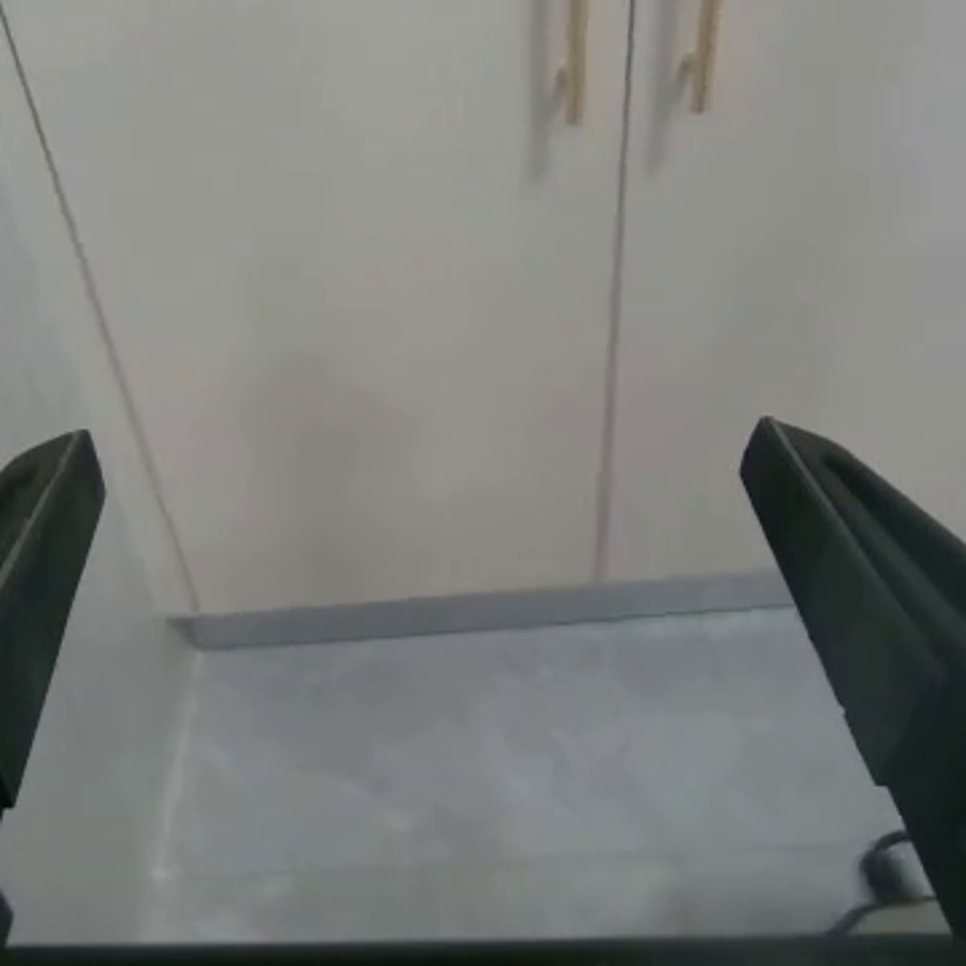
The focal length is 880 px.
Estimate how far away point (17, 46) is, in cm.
55.4
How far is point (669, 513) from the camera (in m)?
0.80
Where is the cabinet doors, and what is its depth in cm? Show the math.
Pixel: (393, 269)
Endpoints: (97, 305), (618, 305)
Size in the image = 618 − 97 = 521 px
True size ≈ 39.3 cm
Distance = focal length × true size / size in the image = 880 × 39.3 / 521 = 66.4 cm
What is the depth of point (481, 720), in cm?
87.2
